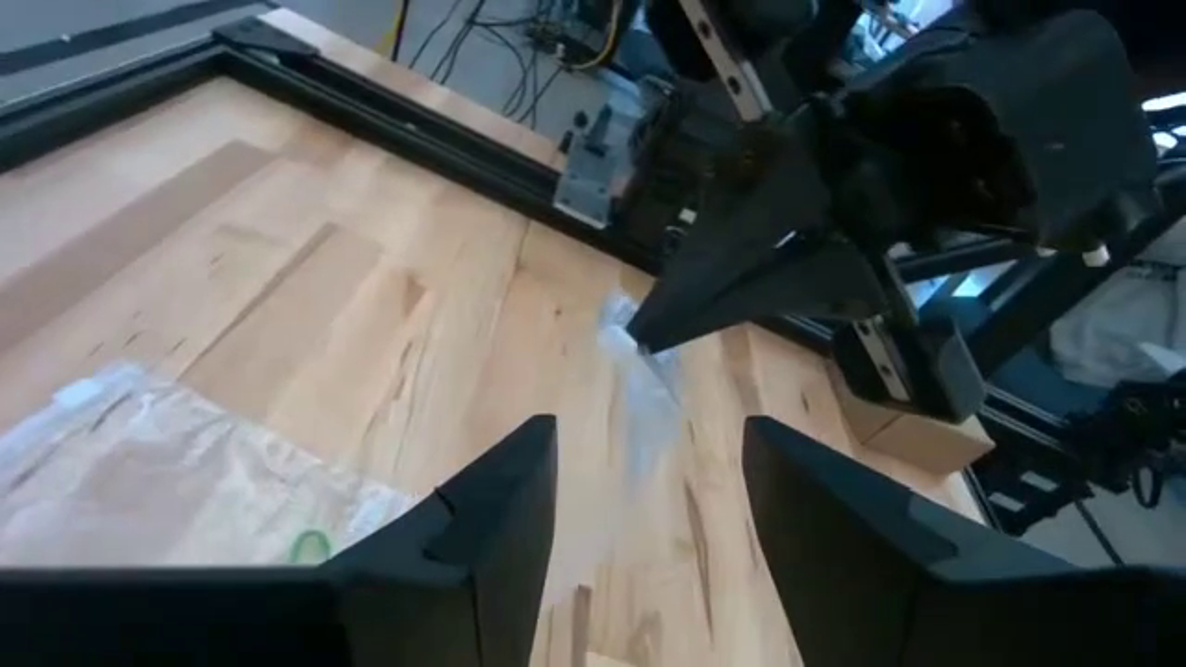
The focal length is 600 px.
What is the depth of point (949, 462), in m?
0.524
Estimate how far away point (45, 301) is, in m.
0.277
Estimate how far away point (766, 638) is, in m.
0.327
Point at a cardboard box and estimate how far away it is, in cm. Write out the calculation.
Location: (936, 445)
Endpoints: (840, 402), (980, 455)
Apparent size = sqrt((980 - 840)**2 + (455 - 402)**2) = 150 px
Actual size ~ 12.5 cm
Distance from the camera = focal length * actual size / apparent size = 600 * 12.5 / 150 = 50.0 cm
